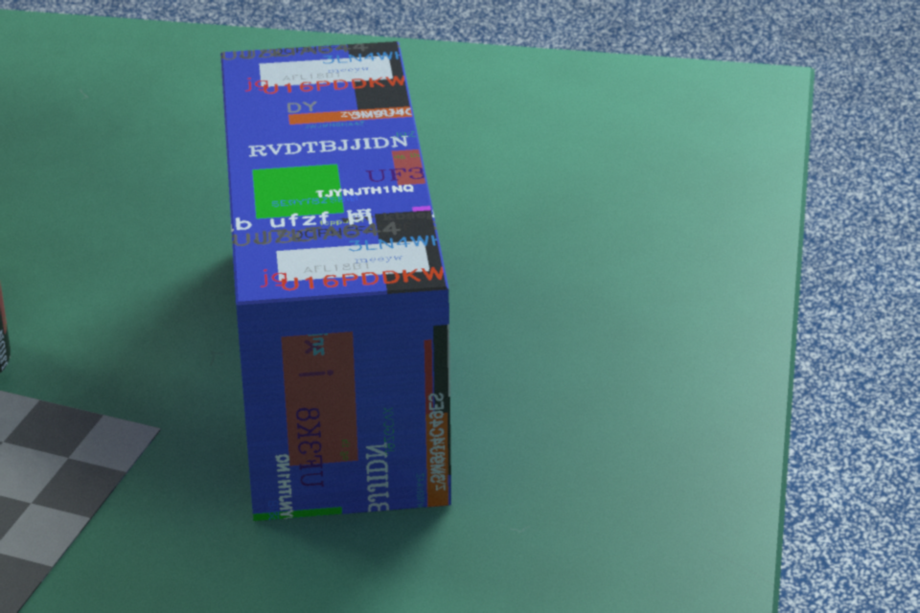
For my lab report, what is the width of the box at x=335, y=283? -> Around 68 mm across.
